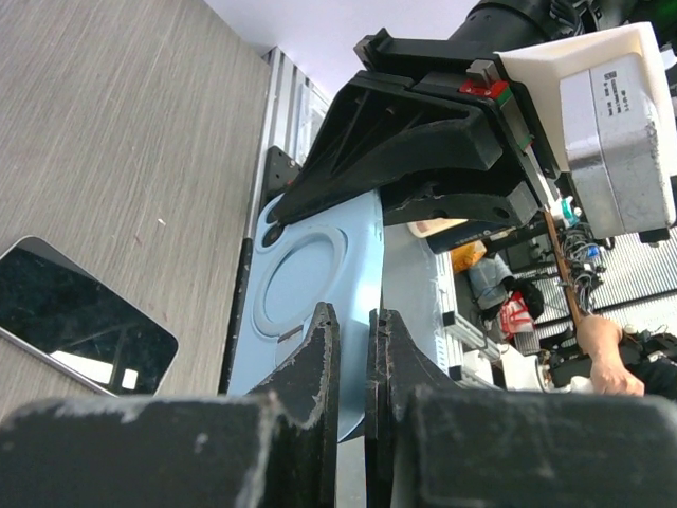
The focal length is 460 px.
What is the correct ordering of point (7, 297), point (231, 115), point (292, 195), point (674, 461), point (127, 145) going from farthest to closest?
point (231, 115) > point (127, 145) > point (7, 297) > point (292, 195) > point (674, 461)

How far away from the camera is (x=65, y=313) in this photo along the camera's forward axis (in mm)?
347

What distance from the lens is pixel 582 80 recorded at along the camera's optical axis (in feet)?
0.433

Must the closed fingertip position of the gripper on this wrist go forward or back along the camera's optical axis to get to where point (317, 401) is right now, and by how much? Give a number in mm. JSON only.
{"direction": "back", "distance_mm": 77}

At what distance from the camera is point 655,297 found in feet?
11.736

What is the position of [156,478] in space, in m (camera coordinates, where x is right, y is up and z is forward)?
(-0.012, -0.015, 0.031)

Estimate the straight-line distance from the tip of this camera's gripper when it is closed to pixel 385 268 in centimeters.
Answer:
64.2

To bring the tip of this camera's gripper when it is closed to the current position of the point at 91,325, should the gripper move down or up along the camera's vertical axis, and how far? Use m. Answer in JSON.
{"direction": "down", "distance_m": 0.036}

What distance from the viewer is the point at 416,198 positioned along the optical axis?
0.691ft

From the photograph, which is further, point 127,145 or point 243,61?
point 243,61

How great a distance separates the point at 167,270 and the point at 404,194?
0.298m

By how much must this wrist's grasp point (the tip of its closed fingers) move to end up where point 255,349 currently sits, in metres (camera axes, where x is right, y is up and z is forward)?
(-0.042, -0.022, 0.050)

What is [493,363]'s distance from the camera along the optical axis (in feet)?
3.493

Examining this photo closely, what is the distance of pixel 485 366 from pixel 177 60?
83.9 cm

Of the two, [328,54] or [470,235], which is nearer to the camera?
[328,54]

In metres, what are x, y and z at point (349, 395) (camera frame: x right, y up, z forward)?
(0.003, -0.041, 0.131)

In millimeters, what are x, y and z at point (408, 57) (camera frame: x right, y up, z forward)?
(32, 87, 201)

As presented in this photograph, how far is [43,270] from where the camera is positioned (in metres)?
0.345

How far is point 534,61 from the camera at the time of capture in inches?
5.80

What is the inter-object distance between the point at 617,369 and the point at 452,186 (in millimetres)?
753

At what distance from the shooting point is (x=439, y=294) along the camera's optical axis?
94.0 centimetres

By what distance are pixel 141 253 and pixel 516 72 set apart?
14.29 inches

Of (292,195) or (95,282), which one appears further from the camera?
(95,282)

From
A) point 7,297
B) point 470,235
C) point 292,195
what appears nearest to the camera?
point 292,195

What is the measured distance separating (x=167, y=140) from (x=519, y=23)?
0.397 m

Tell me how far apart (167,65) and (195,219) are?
188mm

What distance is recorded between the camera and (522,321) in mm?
3742
